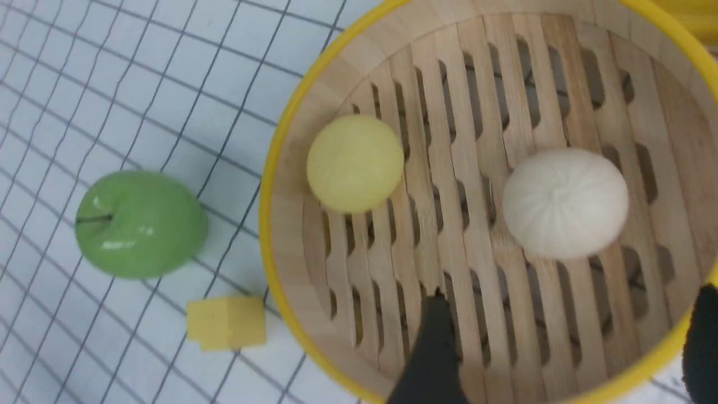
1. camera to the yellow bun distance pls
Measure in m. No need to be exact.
Estimated at 0.26 m.
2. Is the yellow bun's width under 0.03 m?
no
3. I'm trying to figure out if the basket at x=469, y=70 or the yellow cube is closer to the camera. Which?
The basket is in front.
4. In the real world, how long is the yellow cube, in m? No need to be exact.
I'd say 0.05 m.
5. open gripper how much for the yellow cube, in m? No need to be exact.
Around 0.03 m across.
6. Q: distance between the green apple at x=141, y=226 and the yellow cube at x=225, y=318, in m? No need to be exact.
Roughly 0.08 m in a straight line.
